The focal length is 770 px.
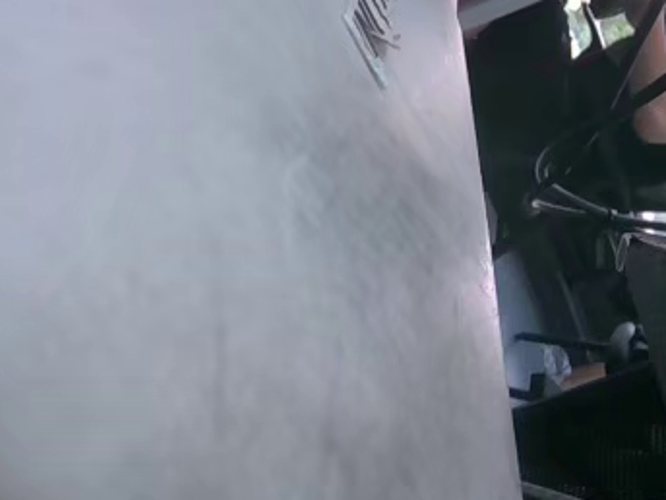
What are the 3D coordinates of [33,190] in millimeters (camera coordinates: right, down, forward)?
(-20, -4, 49)

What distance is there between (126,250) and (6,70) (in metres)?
0.015

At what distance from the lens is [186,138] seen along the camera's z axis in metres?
0.067

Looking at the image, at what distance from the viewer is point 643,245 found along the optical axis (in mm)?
98

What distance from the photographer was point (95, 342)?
1.99 inches

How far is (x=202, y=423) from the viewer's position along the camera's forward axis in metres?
0.057

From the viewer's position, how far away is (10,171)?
0.048m

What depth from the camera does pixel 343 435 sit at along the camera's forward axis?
8.2 cm

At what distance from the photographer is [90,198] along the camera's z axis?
0.054 metres

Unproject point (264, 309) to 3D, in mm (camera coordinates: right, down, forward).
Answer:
(-6, 5, 71)

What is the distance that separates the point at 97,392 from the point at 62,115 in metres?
0.020

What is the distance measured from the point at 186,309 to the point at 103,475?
15 mm

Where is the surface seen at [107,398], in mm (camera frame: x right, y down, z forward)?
(-15, 10, 50)

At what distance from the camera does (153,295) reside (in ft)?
0.186

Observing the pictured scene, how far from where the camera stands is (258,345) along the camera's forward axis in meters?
0.068
